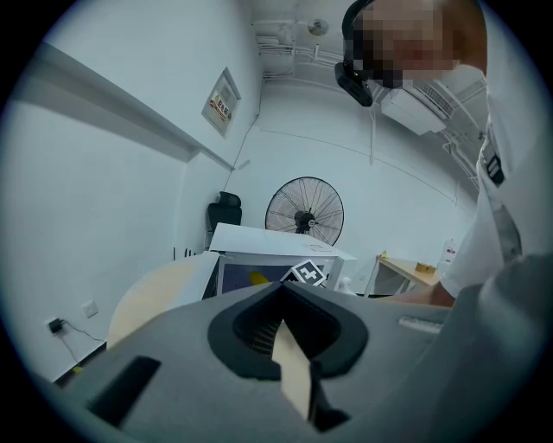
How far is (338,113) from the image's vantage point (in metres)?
1.487

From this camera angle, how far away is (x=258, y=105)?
4.980 ft

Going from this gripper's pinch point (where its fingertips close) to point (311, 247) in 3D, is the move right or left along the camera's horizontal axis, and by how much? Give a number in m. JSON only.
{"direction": "right", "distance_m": 0.097}

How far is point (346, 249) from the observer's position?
5.472ft

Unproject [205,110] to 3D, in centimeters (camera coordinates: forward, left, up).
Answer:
(75.0, 57.7, 84.1)

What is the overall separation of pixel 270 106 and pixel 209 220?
1755 mm

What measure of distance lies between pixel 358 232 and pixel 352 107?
187.8 centimetres

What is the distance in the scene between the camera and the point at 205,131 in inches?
32.71

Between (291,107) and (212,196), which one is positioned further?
(291,107)

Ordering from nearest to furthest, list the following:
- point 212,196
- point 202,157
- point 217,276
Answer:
point 217,276
point 202,157
point 212,196

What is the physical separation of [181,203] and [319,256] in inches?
45.23

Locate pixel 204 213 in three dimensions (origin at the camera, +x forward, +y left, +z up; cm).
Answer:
(120.9, 76.4, 5.8)

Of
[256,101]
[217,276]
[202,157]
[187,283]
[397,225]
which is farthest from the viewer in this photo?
[397,225]

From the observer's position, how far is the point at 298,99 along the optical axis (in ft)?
4.887

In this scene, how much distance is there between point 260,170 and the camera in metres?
1.630

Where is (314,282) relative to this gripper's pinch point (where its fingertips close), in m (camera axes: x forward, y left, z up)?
(0.149, -0.065, -0.083)

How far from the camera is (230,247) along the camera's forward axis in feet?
0.877

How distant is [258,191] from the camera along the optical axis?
5.425ft

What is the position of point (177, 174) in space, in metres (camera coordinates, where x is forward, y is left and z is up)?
(0.858, 0.820, 0.358)

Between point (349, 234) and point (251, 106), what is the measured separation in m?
2.155

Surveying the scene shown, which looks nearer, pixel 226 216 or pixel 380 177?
pixel 226 216

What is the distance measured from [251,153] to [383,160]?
1.905 metres

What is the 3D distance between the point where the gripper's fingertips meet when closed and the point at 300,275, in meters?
0.168

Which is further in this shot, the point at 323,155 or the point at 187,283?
the point at 323,155

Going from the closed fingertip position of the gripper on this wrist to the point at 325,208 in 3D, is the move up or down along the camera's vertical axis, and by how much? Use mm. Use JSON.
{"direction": "up", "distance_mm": 152}

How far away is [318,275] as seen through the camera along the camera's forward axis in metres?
0.273

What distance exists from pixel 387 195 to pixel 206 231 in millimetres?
2436
